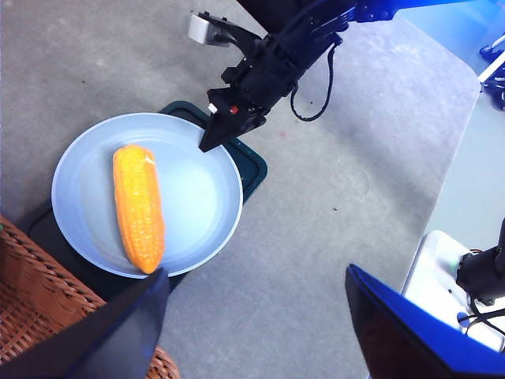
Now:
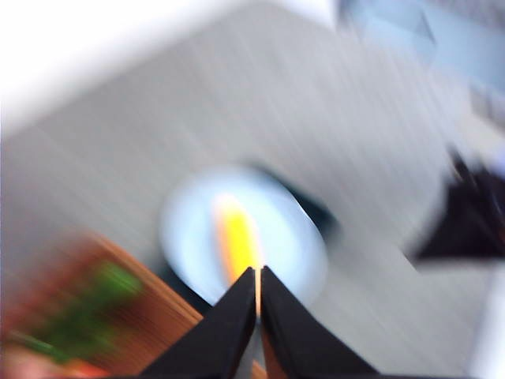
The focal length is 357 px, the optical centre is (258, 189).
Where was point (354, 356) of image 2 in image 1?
on the gripper
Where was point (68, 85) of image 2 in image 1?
out of view
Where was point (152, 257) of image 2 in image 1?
[28, 202]
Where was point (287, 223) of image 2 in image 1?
[210, 167]
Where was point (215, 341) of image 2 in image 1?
on the gripper
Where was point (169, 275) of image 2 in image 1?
[50, 226]
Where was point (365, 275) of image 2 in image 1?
[292, 230]
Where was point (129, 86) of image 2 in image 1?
out of view
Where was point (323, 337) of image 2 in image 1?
on the gripper
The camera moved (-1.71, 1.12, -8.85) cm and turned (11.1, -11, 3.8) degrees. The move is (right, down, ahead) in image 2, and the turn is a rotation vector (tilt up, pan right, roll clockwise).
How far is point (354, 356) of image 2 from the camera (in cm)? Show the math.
In image 1: it moves with the camera, so can't triangulate
Depth by eye ~ 7.2 cm
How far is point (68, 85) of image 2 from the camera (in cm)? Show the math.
In image 1: out of view, so can't triangulate
Depth by eye ~ 70.7 cm
